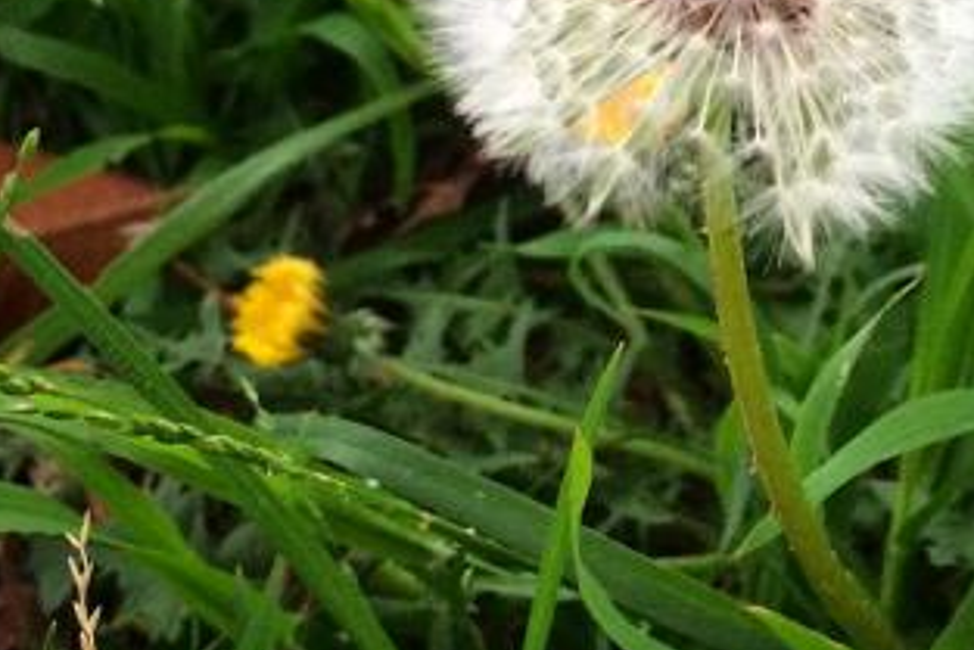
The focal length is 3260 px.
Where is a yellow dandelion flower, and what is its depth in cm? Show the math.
Location: (278, 309)
Edges: (256, 362), (303, 259)
Size in the image = √((303 - 256)² + (362 - 259)²) = 113 px
Actual size ≈ 1.1 cm
Depth = focal length · actual size / size in the image = 3260 · 1.1 / 113 = 31.7 cm
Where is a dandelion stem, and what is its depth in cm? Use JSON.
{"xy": [773, 433], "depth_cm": 24.9}
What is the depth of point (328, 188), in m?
0.36
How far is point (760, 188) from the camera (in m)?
0.25
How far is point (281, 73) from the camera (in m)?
0.37
